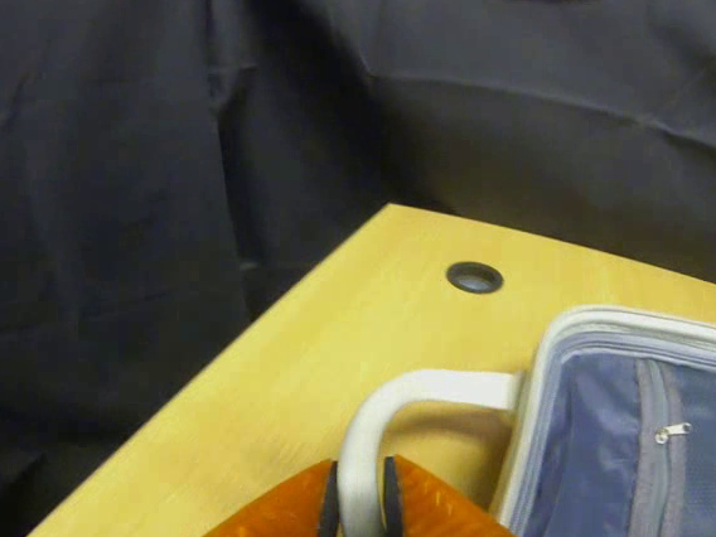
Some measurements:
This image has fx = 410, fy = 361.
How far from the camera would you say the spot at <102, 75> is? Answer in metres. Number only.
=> 0.342
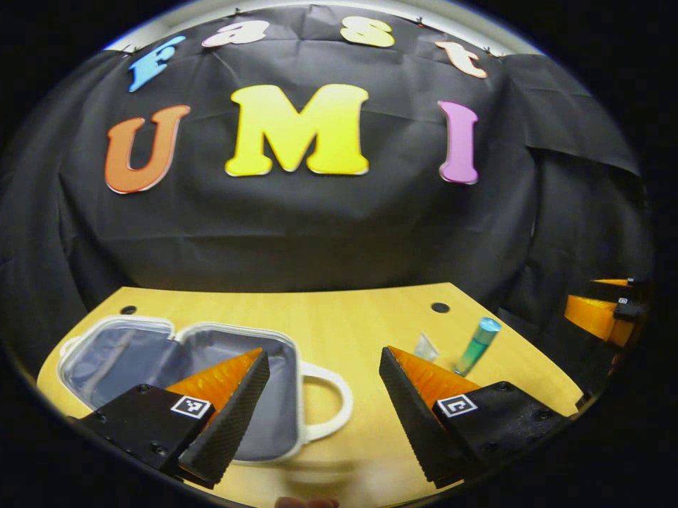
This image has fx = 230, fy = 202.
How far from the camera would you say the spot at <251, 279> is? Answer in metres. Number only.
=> 0.566
